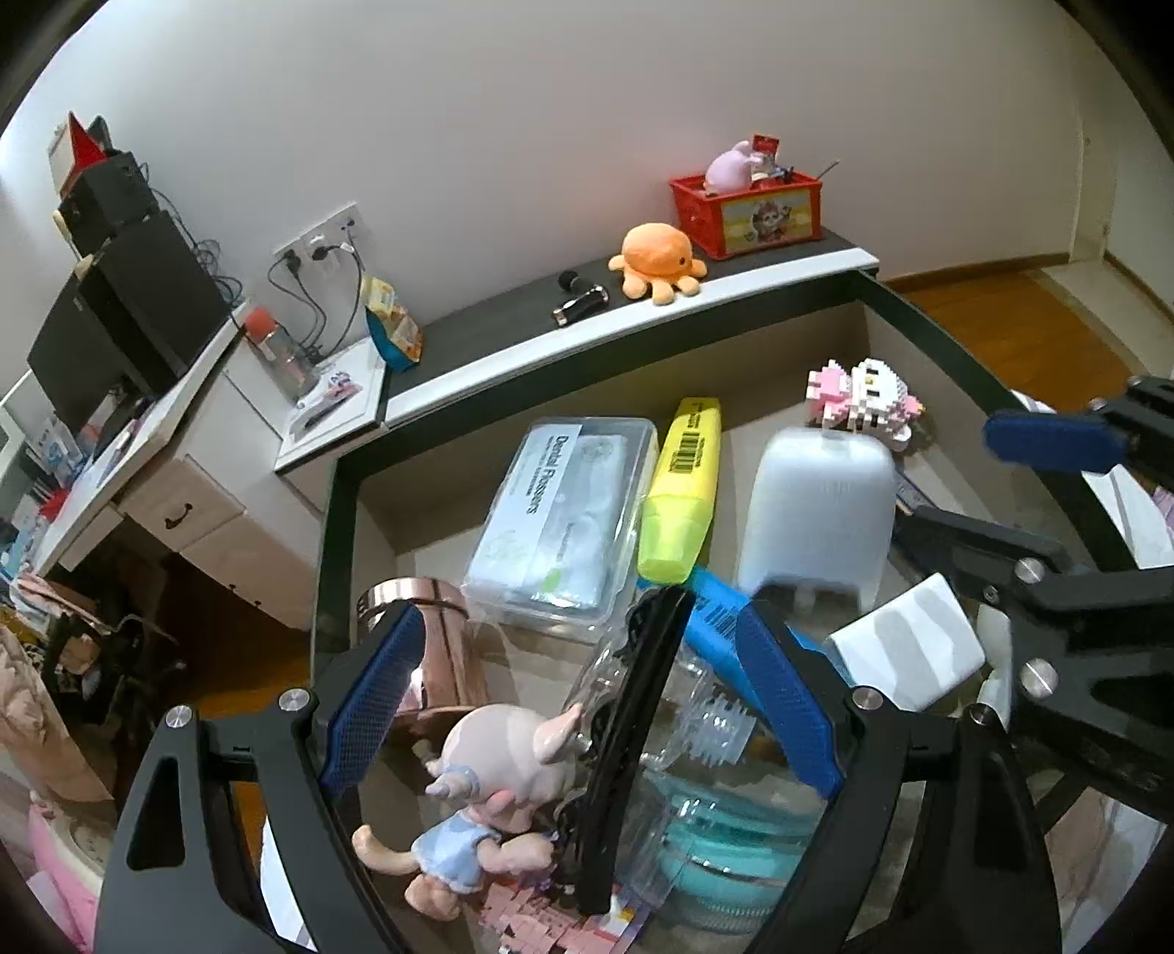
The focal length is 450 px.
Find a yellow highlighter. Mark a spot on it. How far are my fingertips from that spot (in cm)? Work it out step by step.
Where the fingertips would meet: pixel (574, 600), depth ≈ 13.1 cm
Yellow highlighter: pixel (679, 505), depth ≈ 16.1 cm
Ahead = object depth − fingertip depth = 16.1 − 13.1 = 3.0 cm
Right of the fingertips ≈ 3.8 cm
Down from the fingertips ≈ -2.7 cm
Total distance = √(ahead² + right² + down²) = √(3.0² + 3.8² + (-2.7)²) = 5.5 cm
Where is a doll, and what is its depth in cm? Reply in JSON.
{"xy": [507, 759], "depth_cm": 10.5}
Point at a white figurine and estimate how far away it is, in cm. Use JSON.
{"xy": [870, 398], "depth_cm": 16.2}
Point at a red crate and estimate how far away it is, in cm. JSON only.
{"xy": [764, 216], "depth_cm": 83.6}
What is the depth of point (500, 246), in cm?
99.0
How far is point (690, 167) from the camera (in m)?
0.913
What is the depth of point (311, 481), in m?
0.899
